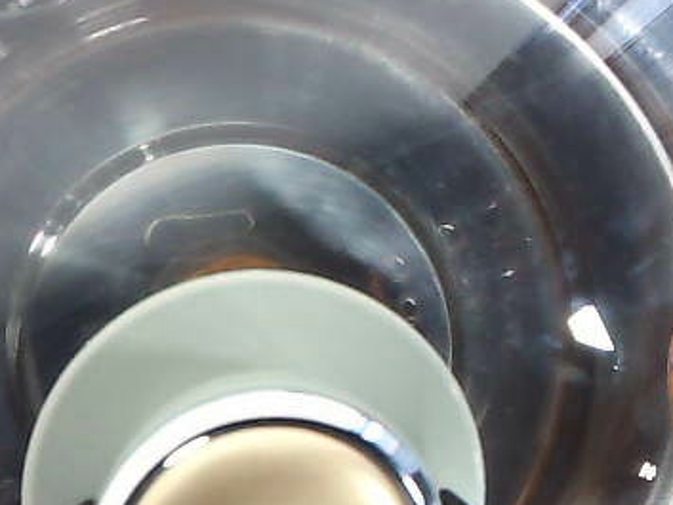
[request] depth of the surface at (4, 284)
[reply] 246 millimeters
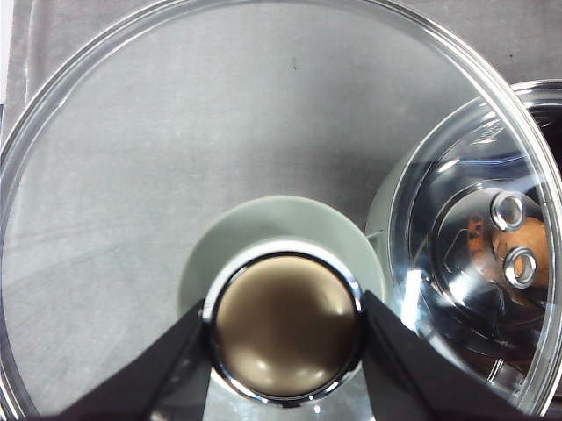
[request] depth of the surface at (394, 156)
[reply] 436 millimeters
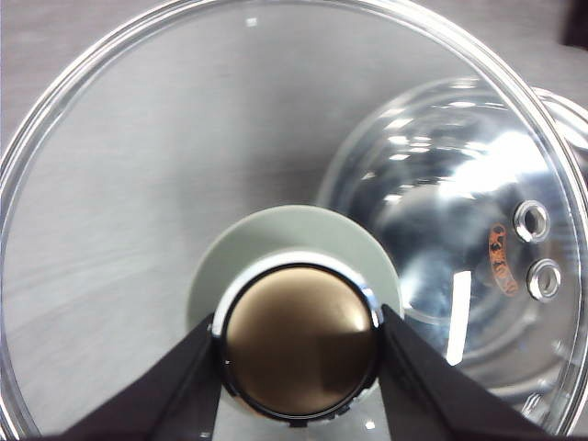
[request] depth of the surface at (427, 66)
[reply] 466 millimeters
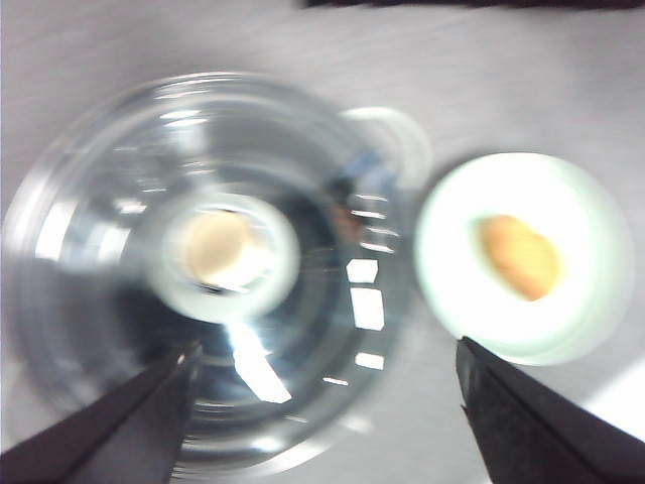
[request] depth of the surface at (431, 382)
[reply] 431 millimeters
